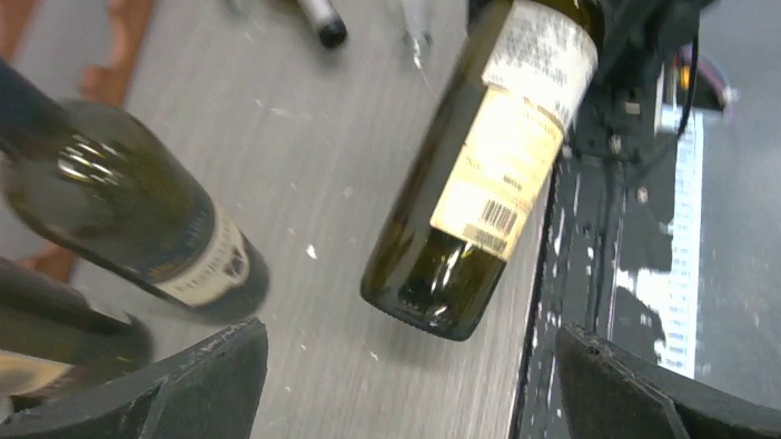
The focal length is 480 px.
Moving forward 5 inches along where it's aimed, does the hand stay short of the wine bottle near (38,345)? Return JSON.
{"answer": false}
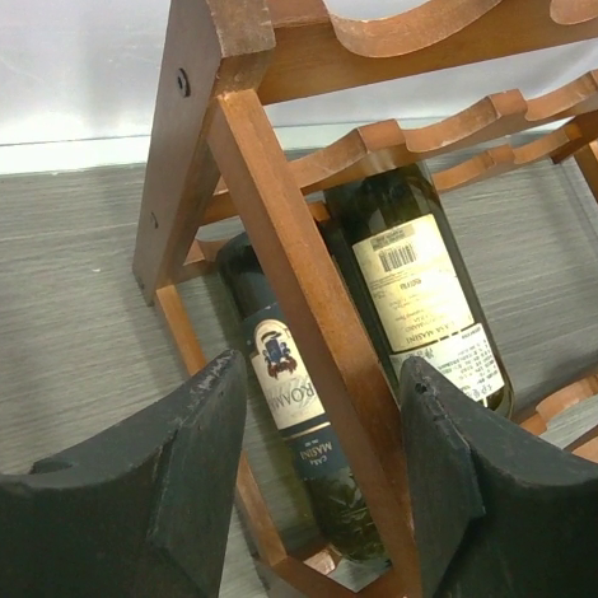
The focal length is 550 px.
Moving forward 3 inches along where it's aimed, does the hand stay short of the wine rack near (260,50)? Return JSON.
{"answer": false}
